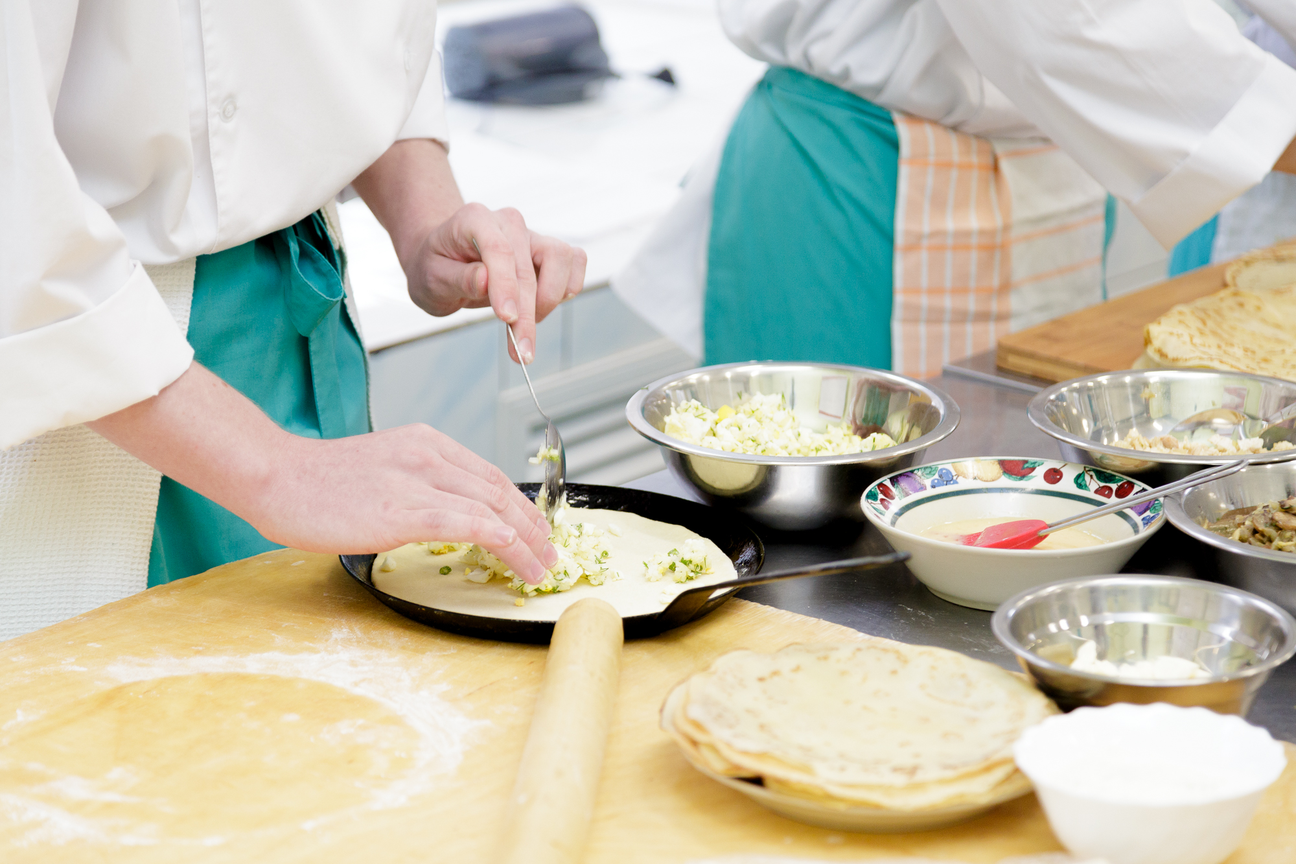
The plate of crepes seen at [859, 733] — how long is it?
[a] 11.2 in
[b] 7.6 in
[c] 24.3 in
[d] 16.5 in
b

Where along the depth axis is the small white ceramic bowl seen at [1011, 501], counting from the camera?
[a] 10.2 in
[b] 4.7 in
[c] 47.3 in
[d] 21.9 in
c

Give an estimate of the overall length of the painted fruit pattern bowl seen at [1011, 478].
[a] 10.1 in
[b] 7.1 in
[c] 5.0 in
b

